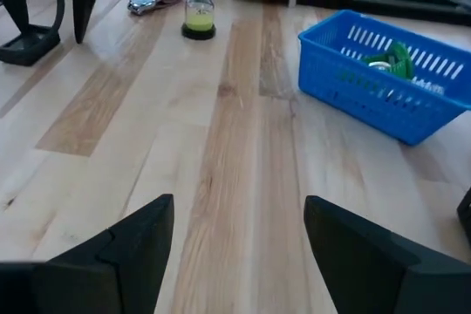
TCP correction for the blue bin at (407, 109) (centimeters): right by 15 and up by 1
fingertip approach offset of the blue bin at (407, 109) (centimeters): 14
